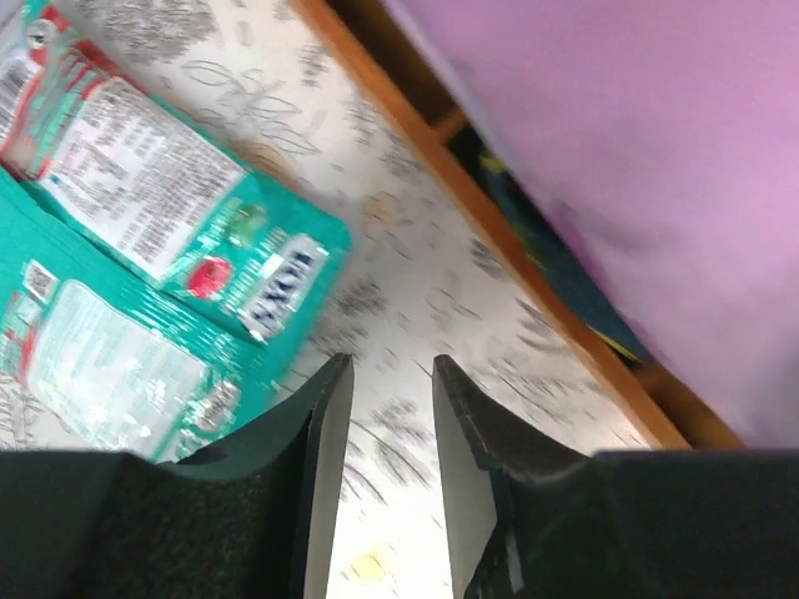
1. Is the gripper pointing at the green packet seen at column 140, row 374 tightly enough, meaning within 0.05 m? True or false?
false
2. Side offset from my fingertips to the teal packet seen at column 104, row 155?
0.101 m left
3. How far is the green packet seen at column 140, row 374 from where the picture was taken?
0.180 m
4. Estimate how far from the lens the teal packet seen at column 104, row 155 is.
0.169 m
